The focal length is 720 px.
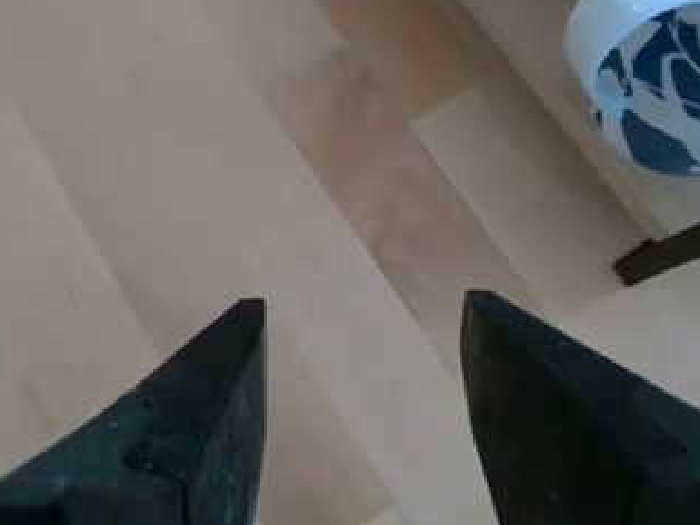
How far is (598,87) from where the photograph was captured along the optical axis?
24.7cm

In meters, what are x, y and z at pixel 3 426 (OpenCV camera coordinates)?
(-0.131, 0.062, 0.266)

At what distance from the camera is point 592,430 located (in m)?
0.07

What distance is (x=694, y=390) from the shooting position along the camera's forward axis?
302 millimetres

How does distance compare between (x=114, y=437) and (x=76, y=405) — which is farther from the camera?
(x=76, y=405)

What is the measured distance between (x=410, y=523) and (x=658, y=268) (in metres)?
0.14

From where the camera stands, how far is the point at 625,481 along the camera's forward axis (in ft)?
0.22

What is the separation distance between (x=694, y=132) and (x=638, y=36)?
0.120ft

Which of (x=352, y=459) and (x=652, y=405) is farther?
(x=352, y=459)

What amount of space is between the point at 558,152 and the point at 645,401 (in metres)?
0.26

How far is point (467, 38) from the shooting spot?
33.3cm

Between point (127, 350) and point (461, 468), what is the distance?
0.14 metres

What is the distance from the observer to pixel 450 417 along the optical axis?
288mm

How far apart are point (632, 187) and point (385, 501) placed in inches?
5.80

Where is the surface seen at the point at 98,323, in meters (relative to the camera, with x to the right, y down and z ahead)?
(-0.100, 0.024, 0.280)

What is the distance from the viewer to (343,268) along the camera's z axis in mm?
298

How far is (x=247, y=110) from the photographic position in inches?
12.27

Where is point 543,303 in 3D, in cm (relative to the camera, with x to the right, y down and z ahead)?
(7.9, 1.6, 30.5)

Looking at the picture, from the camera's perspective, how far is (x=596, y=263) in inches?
12.26

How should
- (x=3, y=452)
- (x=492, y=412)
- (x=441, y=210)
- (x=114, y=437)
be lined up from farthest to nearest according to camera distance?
(x=441, y=210) > (x=3, y=452) > (x=492, y=412) > (x=114, y=437)

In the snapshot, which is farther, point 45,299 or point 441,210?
point 441,210

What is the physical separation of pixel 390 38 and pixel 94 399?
20.2cm

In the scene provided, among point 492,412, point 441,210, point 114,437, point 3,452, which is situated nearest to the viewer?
point 114,437
